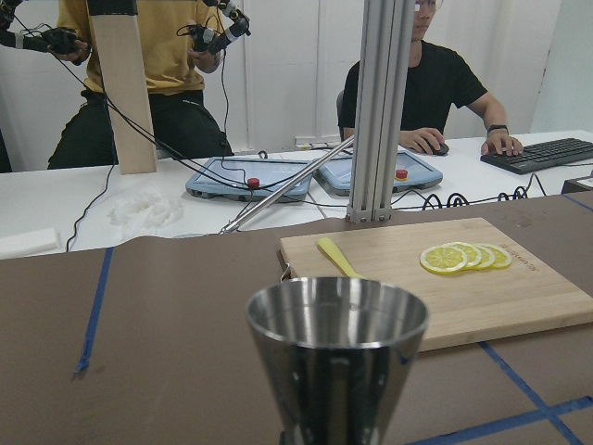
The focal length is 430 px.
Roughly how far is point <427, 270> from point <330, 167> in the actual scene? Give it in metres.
Just about 0.654 metres.
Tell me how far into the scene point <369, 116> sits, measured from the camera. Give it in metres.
Close to 0.612 metres.
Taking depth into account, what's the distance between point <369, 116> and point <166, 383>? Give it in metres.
The distance is about 0.431 metres.
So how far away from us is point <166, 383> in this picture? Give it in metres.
That's 0.402 metres.
